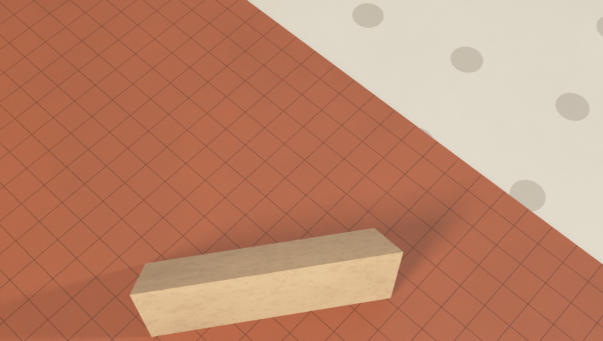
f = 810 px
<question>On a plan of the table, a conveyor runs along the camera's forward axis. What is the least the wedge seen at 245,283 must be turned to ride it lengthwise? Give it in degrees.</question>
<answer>80</answer>
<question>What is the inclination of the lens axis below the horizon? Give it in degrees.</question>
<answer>61</answer>
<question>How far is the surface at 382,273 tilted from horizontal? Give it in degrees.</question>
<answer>90</answer>
